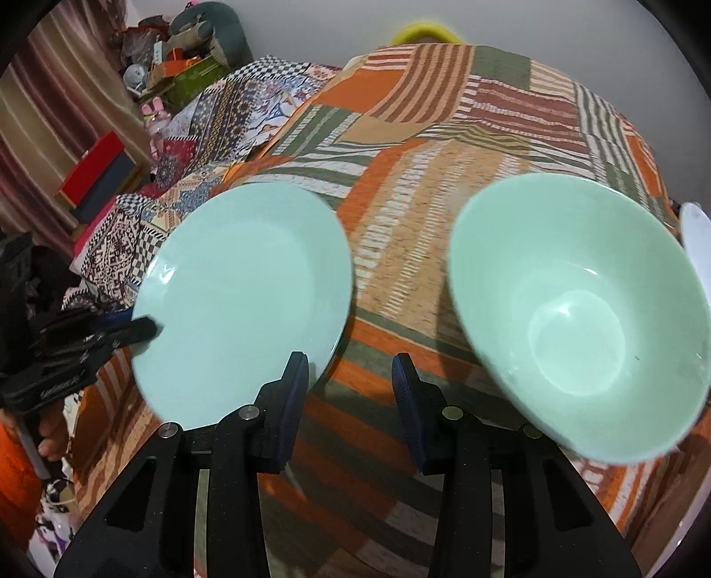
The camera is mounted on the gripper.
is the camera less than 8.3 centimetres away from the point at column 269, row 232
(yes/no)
No.
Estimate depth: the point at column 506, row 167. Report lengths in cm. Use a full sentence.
The estimated depth of the point at column 506, row 167 from the camera is 16.7 centimetres.
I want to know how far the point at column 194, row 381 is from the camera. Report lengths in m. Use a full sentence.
The z-distance from the camera to the point at column 194, row 381 is 0.147 metres.
